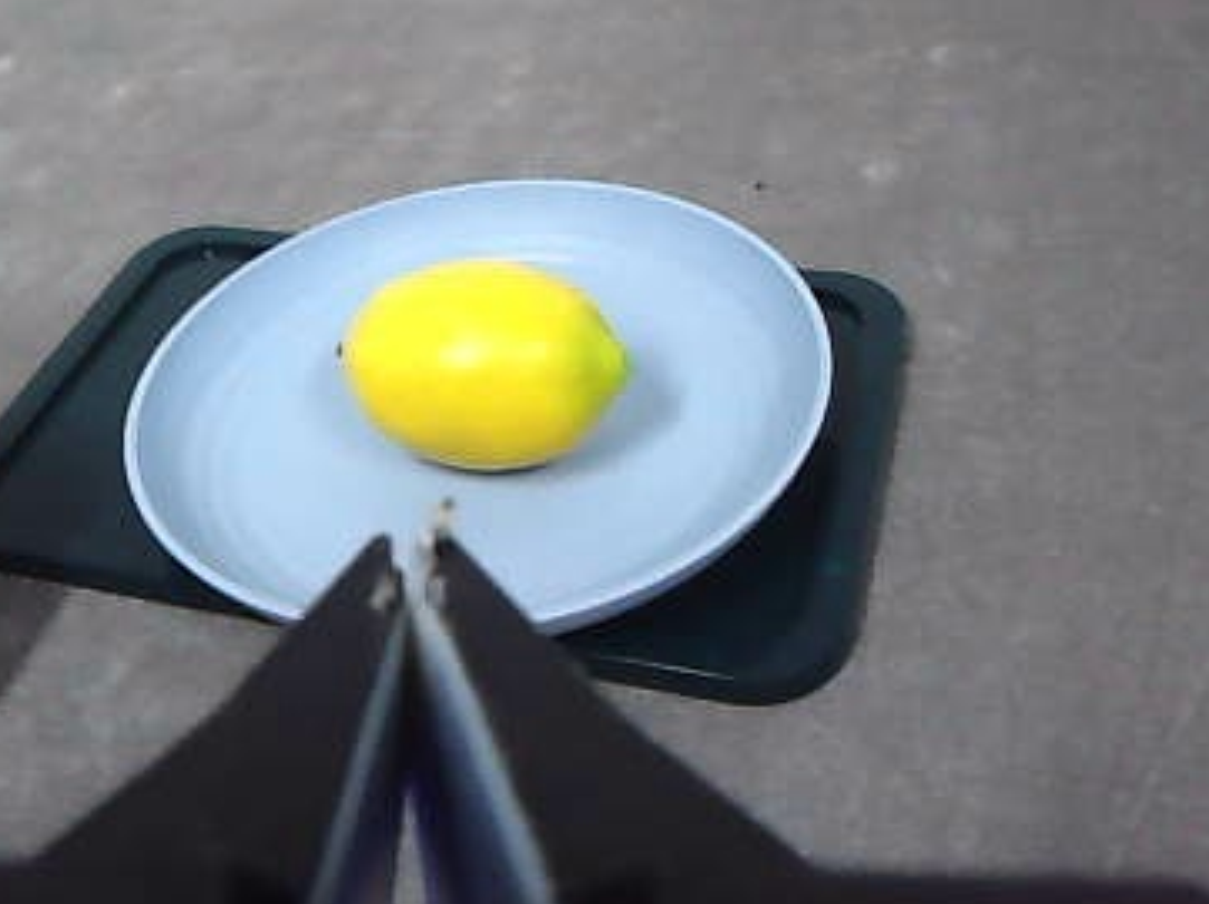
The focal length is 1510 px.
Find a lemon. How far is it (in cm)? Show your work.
Pixel: (483, 363)
Edge pixels: (343, 364), (627, 364)
Apparent size = 627 - 343 = 284 px
Actual size: about 7.6 cm
Depth = focal length * actual size / apparent size = 1510 * 7.6 / 284 = 40.4 cm
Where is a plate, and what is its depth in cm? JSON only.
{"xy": [721, 326], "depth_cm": 44.1}
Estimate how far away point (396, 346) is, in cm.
39.4
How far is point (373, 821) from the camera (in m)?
0.102
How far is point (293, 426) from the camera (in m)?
0.447
